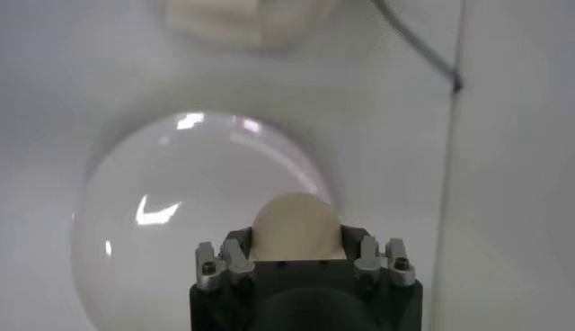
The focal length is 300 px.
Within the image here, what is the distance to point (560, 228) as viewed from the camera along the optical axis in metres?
0.312

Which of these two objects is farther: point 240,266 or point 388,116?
point 388,116

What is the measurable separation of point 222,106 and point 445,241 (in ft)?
1.152

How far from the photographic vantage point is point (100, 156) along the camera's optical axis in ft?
1.131

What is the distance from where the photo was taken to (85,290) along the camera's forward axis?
0.337 m

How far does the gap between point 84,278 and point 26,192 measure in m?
0.118

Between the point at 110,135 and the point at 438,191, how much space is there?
0.428 m

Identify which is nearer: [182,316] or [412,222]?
[182,316]

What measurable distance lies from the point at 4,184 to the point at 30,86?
114mm

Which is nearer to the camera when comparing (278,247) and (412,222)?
(278,247)

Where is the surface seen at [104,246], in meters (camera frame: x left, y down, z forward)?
(0.213, 0.087, 0.339)

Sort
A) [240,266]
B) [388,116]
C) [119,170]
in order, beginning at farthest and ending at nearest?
[388,116] → [119,170] → [240,266]

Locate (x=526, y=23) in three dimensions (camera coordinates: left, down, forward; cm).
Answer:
(-28.9, -17.8, 35.7)

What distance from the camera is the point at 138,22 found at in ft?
1.151

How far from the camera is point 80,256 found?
13.31 inches

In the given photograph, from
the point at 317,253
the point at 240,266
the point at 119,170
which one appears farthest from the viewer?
the point at 119,170

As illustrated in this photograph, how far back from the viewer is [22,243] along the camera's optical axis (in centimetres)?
33.4

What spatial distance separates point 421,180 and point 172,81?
348mm

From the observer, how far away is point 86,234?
33.5 cm

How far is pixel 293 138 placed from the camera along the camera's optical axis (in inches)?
14.82

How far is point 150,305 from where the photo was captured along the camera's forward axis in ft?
1.143

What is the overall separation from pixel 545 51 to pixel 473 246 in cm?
25.1

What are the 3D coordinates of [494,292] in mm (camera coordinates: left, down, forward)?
(-252, 149, 360)
